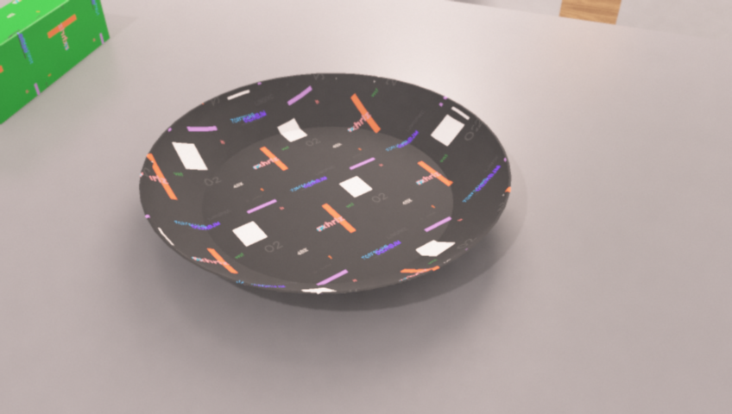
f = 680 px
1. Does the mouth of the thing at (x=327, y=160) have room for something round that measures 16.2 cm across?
Yes
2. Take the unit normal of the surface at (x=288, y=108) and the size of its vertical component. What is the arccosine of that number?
Approx. 38°
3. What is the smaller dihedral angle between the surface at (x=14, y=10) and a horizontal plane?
Approx. 0°
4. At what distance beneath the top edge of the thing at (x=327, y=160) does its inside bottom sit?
Approx. 3.3 cm
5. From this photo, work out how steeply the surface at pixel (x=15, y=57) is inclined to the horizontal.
Approx. 90°
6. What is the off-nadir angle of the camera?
Approx. 51°
